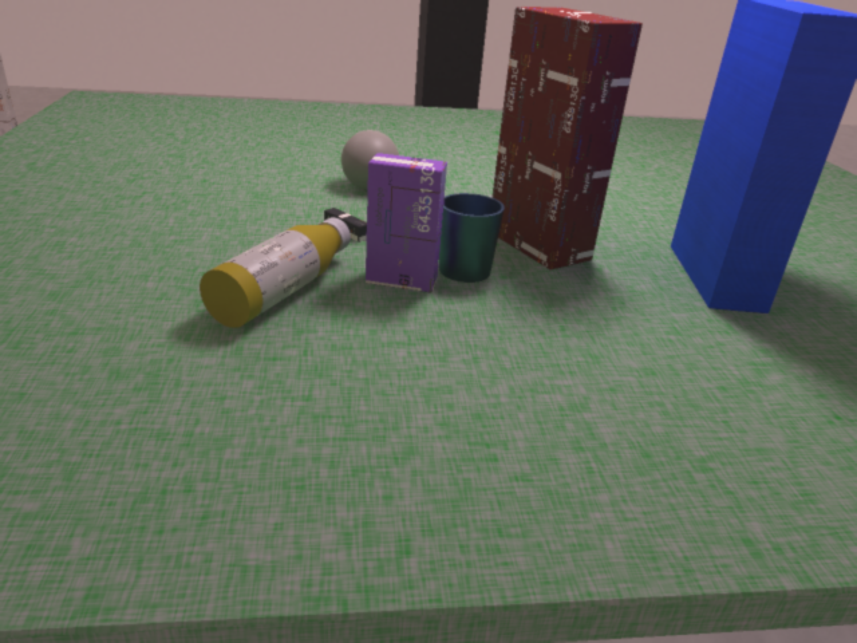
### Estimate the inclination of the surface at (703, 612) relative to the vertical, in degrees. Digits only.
0

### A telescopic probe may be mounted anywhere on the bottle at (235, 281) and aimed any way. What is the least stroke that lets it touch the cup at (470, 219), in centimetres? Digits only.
7.9

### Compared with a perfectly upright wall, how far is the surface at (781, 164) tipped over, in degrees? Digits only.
0

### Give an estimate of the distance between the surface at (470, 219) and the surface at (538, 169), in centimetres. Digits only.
9.8

